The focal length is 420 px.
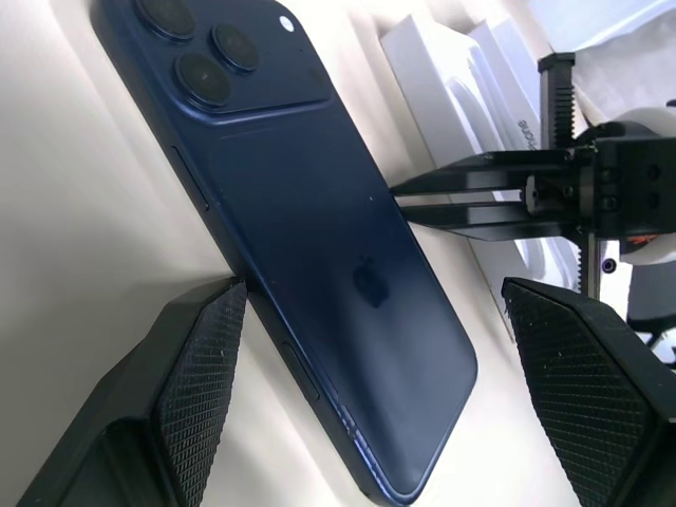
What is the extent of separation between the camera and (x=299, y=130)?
0.129 metres

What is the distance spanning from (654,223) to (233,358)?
0.154 meters

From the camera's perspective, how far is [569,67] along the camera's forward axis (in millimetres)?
179

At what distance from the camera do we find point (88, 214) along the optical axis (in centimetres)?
8.5

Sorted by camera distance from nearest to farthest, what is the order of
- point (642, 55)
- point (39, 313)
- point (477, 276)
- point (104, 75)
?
point (39, 313) → point (104, 75) → point (477, 276) → point (642, 55)

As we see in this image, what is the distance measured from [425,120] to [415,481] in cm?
16.3

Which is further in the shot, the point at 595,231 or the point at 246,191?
the point at 595,231

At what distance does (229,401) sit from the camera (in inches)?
3.66

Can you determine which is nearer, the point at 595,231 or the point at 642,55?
the point at 595,231

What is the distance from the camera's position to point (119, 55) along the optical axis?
99 millimetres

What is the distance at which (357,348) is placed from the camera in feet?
0.389

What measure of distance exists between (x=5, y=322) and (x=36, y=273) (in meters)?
0.010

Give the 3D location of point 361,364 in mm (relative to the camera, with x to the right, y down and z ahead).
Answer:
(7, 31, 118)

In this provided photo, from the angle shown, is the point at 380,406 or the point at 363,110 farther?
the point at 363,110

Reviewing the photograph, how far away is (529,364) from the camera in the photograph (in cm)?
8.9

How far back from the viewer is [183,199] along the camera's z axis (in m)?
0.102

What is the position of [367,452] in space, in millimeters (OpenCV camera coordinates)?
(8, 52, 110)

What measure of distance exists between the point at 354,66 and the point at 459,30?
0.506ft

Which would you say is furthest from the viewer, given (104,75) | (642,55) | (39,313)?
(642,55)

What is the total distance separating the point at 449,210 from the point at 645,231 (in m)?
0.072

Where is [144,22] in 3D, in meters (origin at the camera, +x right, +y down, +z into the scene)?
(-0.047, -0.057, 0.100)

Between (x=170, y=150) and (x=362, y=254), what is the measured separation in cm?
6.4

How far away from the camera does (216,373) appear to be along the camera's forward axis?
80 mm
